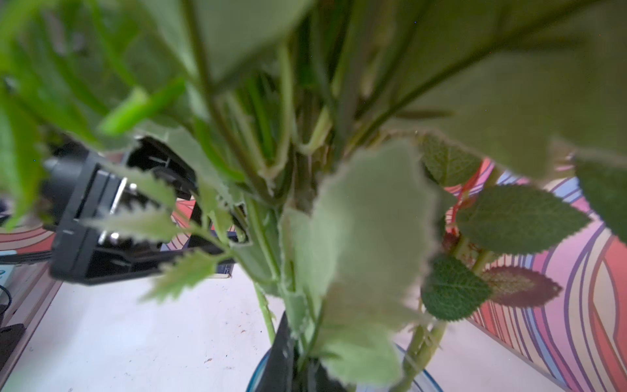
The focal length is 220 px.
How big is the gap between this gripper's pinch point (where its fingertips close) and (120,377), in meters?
0.371

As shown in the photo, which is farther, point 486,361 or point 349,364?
point 486,361

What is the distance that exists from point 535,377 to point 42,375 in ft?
2.405

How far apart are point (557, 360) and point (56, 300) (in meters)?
0.889

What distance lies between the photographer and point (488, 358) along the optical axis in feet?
1.229

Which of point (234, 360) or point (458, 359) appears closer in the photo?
point (234, 360)

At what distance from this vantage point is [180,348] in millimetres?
343

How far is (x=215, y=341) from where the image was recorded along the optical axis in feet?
1.180

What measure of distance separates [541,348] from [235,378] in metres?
0.521

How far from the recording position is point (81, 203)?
0.107 m

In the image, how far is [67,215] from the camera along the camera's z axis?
0.106m

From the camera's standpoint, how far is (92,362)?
0.315 meters

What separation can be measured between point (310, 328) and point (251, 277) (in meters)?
0.032

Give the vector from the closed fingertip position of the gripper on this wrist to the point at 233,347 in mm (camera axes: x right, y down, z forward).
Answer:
(-107, 179, 259)

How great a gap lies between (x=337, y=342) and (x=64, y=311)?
56.0cm

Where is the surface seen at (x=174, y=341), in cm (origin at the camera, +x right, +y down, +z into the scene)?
(-20.4, 22.1, 35.4)

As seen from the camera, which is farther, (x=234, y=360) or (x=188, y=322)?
(x=188, y=322)

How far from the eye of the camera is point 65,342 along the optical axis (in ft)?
1.107

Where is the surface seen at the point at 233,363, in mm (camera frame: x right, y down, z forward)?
(-101, 238, 331)

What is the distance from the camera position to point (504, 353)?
0.387m

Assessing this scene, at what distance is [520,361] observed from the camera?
0.376 metres

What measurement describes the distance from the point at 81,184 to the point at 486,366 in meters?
0.555

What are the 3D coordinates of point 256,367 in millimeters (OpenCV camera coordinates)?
(-64, 234, 319)

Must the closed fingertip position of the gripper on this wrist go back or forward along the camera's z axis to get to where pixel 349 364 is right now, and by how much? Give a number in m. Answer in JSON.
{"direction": "back", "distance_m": 0.034}

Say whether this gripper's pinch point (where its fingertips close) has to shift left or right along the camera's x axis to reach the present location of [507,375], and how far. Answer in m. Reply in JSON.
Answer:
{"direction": "right", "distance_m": 0.331}

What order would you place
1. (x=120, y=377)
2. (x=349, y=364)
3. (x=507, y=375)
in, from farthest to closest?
(x=507, y=375), (x=120, y=377), (x=349, y=364)

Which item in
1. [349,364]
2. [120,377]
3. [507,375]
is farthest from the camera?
[507,375]
